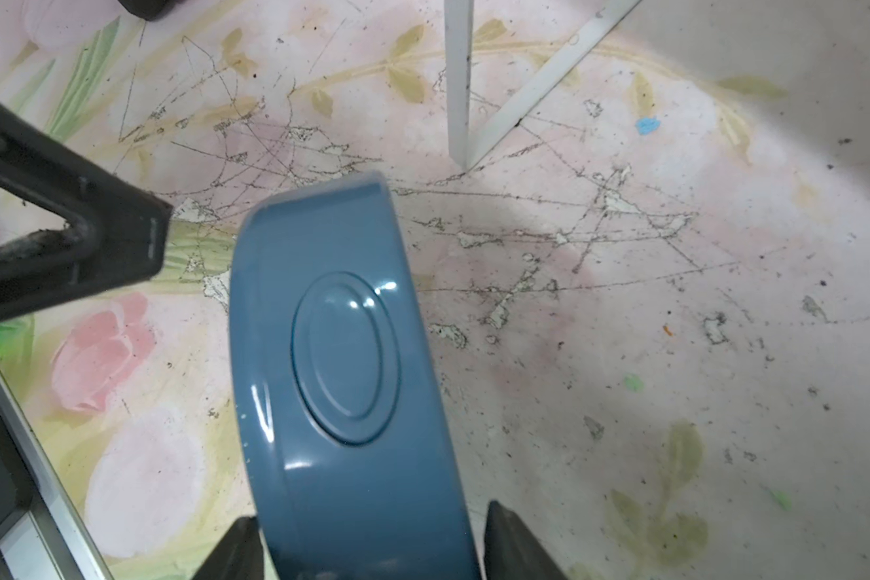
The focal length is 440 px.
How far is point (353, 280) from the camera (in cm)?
8.8
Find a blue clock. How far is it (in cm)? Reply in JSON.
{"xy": [345, 406], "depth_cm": 8.1}
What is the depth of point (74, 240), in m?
0.09
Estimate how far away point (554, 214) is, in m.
0.21
